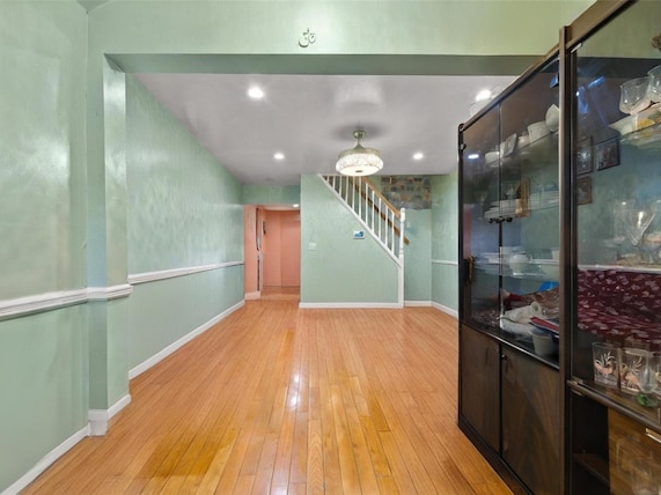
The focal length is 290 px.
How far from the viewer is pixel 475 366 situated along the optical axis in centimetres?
178

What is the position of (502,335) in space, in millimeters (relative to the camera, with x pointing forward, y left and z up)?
(1562, -900, -464)

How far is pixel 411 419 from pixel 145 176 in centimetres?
304

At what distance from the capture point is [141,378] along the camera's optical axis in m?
2.51

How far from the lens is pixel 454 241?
5.16 meters

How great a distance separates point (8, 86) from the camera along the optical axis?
4.18 feet

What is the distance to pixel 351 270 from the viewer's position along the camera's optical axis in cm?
574

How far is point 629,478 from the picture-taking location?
106 cm

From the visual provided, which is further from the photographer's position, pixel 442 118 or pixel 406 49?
pixel 442 118

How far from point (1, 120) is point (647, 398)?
2.77 metres

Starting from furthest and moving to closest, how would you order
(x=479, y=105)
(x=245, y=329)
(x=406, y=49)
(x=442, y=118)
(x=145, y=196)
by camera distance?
(x=245, y=329) → (x=442, y=118) → (x=145, y=196) → (x=479, y=105) → (x=406, y=49)

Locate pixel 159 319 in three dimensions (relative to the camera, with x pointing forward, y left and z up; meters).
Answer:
(2.90, 1.77, -0.74)

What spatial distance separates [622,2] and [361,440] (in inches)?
88.7

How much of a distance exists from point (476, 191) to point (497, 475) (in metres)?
1.59

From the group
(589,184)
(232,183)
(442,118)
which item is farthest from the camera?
(232,183)

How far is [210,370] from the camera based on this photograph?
2719 mm

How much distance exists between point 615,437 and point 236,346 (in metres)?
3.23

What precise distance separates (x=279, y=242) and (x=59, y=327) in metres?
7.65

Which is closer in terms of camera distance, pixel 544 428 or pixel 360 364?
pixel 544 428

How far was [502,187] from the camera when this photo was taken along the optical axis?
5.51 ft

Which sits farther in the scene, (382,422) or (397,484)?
(382,422)

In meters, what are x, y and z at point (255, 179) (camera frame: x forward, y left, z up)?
(5.97, 1.58, 1.41)

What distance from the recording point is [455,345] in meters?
3.58
